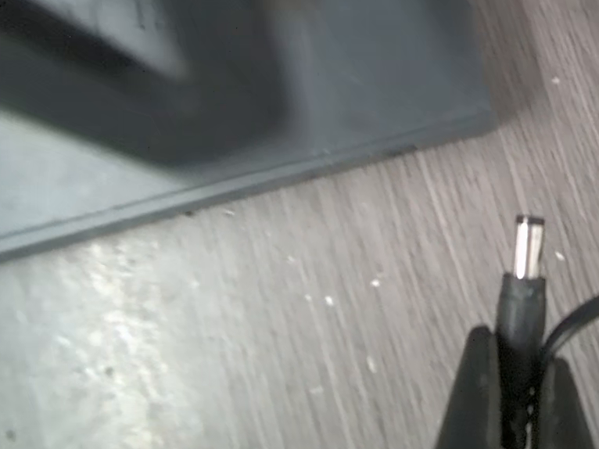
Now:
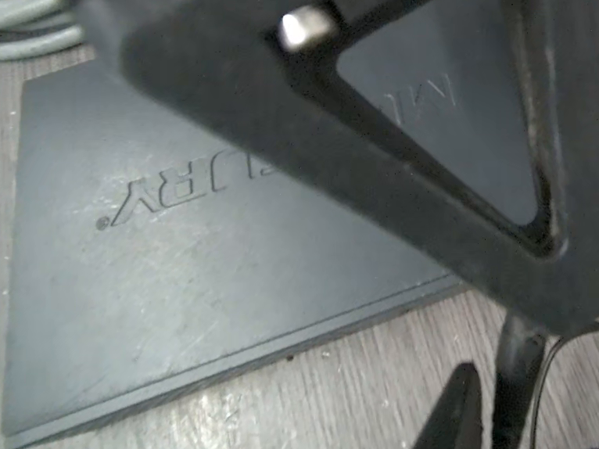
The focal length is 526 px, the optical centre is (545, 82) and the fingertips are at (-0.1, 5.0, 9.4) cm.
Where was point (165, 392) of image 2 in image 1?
[48, 239]
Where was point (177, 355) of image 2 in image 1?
[60, 204]
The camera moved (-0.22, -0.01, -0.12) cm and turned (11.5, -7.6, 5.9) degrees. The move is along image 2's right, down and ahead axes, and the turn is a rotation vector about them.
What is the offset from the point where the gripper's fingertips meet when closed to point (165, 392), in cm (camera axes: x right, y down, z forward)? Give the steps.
Same point in image 1: (48, 239)
Lens distortion: small
With the camera's turn undone = (48, 239) rotated by (-11.5, 7.6, -5.9) degrees = (153, 386)
Shift in x = 153 - 165 = -12 px
Pixels from centre = 153 - 545 = -392 px
Depth = (focal length · move right - pixels from centre · move ahead) / shift = (526 · (-0.22) - (-392) · (-0.12)) / (-12) = (-115.72 - 47.04) / (-12) = -162.76 / (-12) = 13.6 cm
Right of the camera ≈ -9.8 cm
Down from the camera ≈ 7.5 cm
From the fingertips = (right, down, depth) - fingertips = (-9.8, 7.5, 13.6) - (-0.1, 5.0, 9.4) = (-9.7, 2.5, 4.2) cm
Would closing now pinch that exact spot? no
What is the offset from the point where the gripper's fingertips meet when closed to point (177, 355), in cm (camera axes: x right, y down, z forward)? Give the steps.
Same point in image 1: (60, 204)
Lens distortion: small
With the camera's turn undone = (60, 204) rotated by (-11.5, 7.6, -5.9) degrees = (165, 348)
Shift in x = 165 - 177 = -12 px
Pixels from centre = 165 - 545 = -380 px
Depth = (focal length · move right - pixels from centre · move ahead) / shift = (526 · (-0.22) - (-380) · (-0.12)) / (-12) = (-115.72 - 45.6) / (-12) = -161.32 / (-12) = 13.4 cm
Right of the camera ≈ -9.3 cm
Down from the camera ≈ 6.6 cm
From the fingertips = (right, down, depth) - fingertips = (-9.3, 6.6, 13.4) - (-0.1, 5.0, 9.4) = (-9.2, 1.6, 4.0) cm
Would closing now pinch that exact spot? no
